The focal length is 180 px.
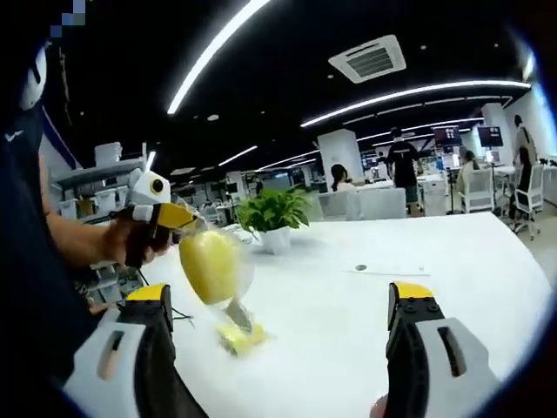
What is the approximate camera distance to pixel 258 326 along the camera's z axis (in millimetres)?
341

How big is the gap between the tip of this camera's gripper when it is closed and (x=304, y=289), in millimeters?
443

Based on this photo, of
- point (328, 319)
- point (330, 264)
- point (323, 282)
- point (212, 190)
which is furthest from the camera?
point (212, 190)

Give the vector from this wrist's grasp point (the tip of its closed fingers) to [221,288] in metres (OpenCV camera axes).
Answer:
(-0.070, 0.027, 0.036)

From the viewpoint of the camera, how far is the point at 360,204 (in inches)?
48.43

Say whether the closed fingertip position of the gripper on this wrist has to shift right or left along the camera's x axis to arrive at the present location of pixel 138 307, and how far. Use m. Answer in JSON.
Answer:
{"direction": "left", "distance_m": 0.086}

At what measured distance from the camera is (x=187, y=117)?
2.871 m

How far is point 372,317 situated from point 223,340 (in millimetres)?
351

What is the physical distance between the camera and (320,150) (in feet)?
16.902

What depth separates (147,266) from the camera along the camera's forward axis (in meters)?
0.962

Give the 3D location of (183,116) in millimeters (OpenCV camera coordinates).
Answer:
(-1824, -1697, 2798)

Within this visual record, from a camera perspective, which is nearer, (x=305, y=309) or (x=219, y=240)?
(x=219, y=240)

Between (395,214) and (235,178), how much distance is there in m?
5.272

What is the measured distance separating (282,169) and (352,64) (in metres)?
4.059

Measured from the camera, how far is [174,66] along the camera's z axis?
1559mm

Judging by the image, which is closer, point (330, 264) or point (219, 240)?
point (219, 240)

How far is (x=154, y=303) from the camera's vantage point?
72 millimetres

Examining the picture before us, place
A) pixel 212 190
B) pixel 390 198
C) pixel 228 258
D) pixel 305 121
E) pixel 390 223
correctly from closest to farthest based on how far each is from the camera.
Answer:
pixel 228 258 < pixel 390 223 < pixel 390 198 < pixel 305 121 < pixel 212 190

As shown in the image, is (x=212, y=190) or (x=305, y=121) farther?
(x=212, y=190)

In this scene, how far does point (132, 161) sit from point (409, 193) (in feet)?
12.226

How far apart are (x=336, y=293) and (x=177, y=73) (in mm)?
2872

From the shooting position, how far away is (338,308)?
390 mm

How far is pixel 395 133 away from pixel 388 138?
2.855 meters

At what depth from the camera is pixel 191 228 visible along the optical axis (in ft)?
0.606

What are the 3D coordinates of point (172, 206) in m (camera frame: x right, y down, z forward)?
(-0.124, 0.000, 0.186)

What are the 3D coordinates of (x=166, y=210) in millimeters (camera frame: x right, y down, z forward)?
(-133, 4, 185)

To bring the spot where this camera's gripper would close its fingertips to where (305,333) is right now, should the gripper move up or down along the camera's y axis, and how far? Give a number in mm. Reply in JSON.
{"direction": "down", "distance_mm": 225}
